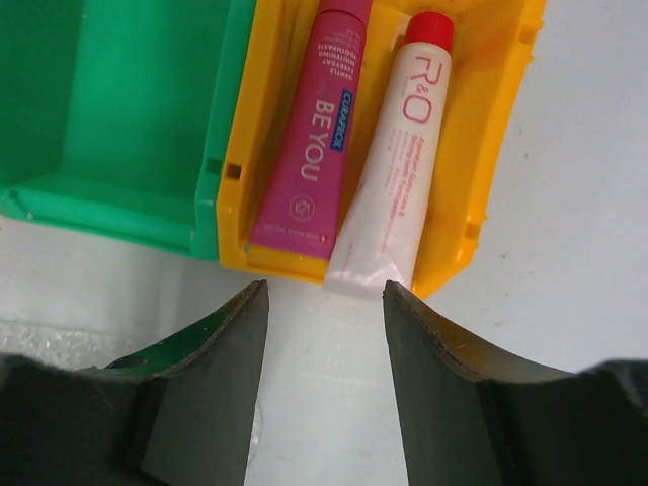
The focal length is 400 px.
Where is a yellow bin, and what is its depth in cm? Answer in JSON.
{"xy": [496, 29], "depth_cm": 18.5}
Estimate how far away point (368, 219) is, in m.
0.209
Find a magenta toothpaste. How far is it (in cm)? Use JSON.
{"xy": [296, 222], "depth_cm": 21.0}
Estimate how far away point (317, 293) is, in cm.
26.8
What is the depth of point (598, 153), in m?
0.261
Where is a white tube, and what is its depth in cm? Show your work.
Position in the image: (377, 248)
Edges: (364, 297), (431, 44)
Size in the image = sqrt((431 - 364)^2 + (297 - 44)^2) = 262 px
Actual size: about 14.0 cm
Distance = focal length * actual size / size in the image = 400 * 14.0 / 262 = 21.4 cm
